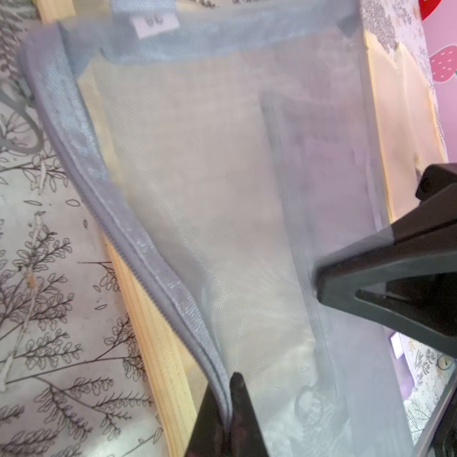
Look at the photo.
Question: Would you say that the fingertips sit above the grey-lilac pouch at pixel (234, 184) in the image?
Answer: no

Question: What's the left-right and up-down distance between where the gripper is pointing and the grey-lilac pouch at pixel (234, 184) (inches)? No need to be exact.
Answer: 0 inches right and 2 inches up

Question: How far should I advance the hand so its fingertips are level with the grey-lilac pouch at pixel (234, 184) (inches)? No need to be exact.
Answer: around 3 inches

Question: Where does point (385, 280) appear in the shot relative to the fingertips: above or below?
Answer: above

